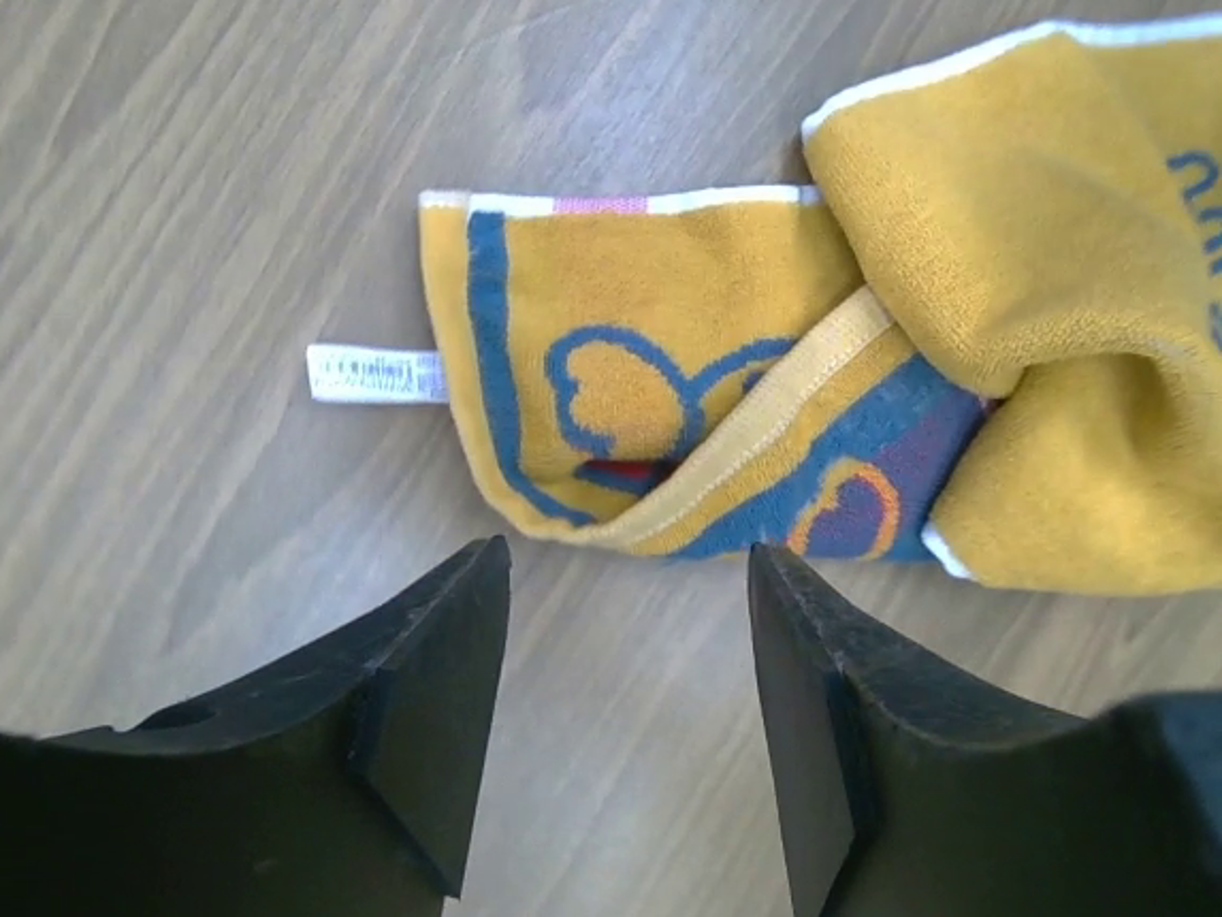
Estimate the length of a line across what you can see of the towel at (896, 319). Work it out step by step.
Actual span ~ 14.8 cm
Edges: (875, 82), (918, 555)
Apparent span = sqrt((918 - 875)**2 + (555 - 82)**2) = 475 px
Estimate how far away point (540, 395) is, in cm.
24.2
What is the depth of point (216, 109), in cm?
23.2
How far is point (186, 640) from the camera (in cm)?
24.5
